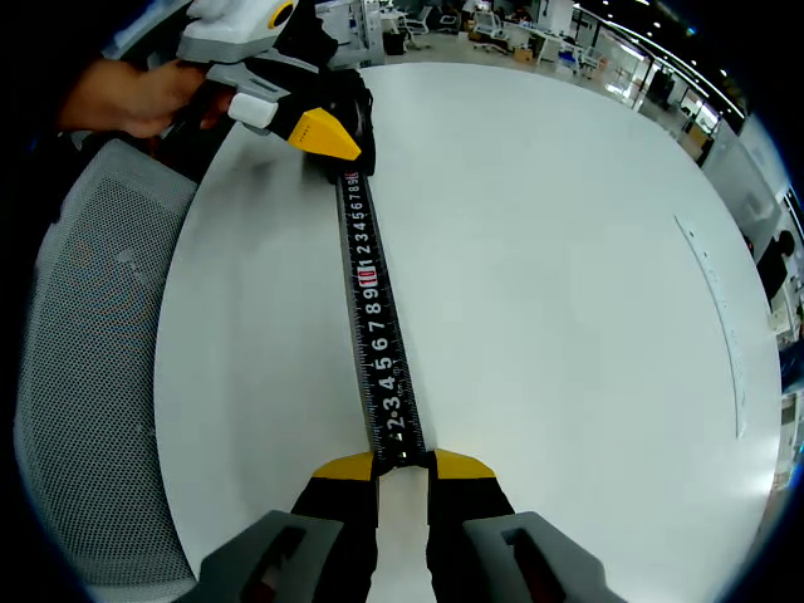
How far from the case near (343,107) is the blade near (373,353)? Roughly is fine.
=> roughly 17 cm
